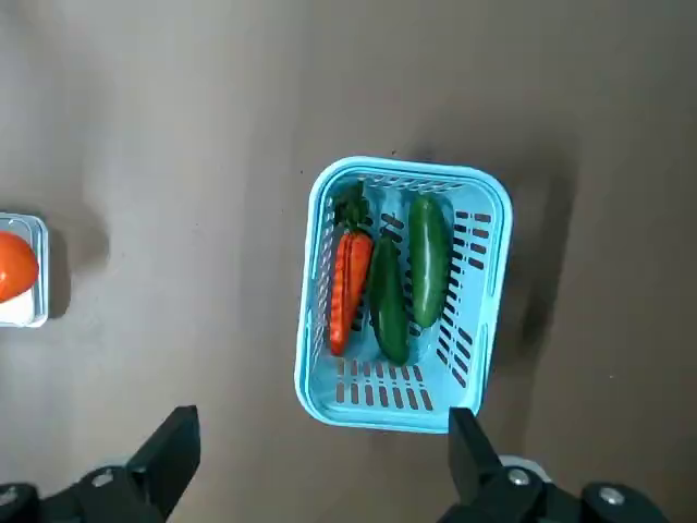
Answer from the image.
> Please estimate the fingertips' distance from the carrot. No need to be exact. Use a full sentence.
The carrot sits 38 centimeters from the gripper's fingertips.
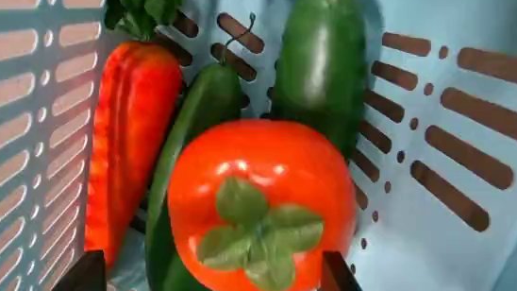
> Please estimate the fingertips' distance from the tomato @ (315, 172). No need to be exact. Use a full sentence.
The tomato @ (315, 172) sits 6 centimeters from the gripper's fingertips.
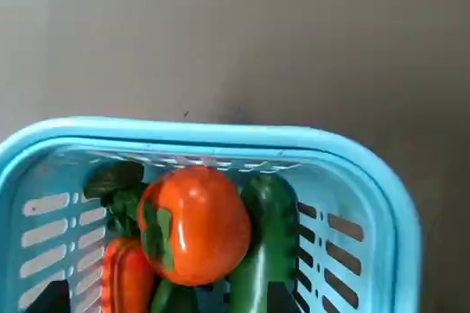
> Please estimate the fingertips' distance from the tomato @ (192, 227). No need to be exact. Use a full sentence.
The tomato @ (192, 227) sits 7 centimeters from the gripper's fingertips.
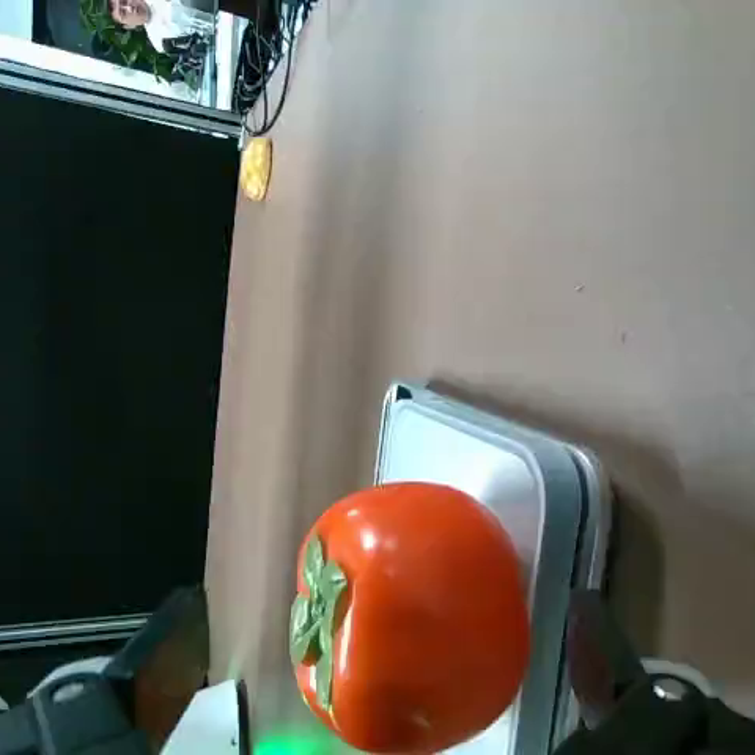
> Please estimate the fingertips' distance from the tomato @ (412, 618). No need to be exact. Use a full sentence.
The tomato @ (412, 618) sits 1 centimeter from the gripper's fingertips.
